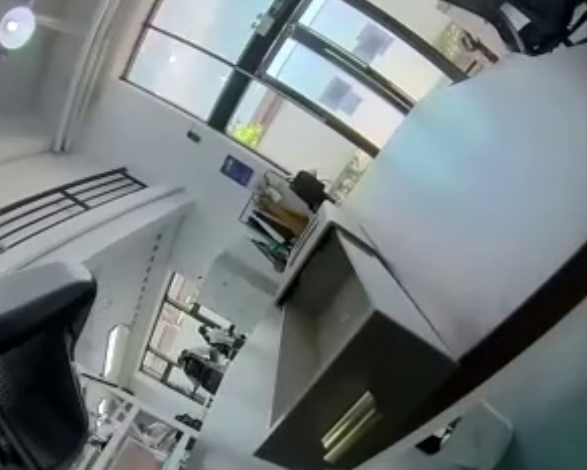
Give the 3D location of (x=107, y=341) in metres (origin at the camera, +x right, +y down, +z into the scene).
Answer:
(-2.798, 1.449, 3.960)

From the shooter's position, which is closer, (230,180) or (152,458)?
(152,458)

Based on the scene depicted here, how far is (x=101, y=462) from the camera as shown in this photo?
1379 millimetres

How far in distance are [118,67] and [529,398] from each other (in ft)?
20.04

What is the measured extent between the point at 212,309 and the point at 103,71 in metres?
4.31

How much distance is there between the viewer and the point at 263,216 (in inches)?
171.53

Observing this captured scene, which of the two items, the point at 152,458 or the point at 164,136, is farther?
the point at 164,136

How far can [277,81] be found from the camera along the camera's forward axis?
447.0cm

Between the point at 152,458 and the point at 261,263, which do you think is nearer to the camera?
the point at 152,458

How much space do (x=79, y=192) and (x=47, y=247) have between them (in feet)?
5.41

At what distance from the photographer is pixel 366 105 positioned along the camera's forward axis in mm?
4392

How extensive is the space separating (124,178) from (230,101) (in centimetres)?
203.7

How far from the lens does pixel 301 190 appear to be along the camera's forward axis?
4163 mm

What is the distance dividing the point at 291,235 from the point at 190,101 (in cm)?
264.0

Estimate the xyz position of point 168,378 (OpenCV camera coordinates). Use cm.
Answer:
(-306.9, 328.8, 644.7)

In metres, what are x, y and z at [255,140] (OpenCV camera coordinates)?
(-0.579, -1.457, 4.759)

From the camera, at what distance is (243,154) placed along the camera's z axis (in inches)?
179.78

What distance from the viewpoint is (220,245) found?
5.07 meters

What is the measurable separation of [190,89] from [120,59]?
4.251 ft

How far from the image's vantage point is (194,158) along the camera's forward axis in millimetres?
4694

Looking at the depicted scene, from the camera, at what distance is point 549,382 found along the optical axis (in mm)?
636
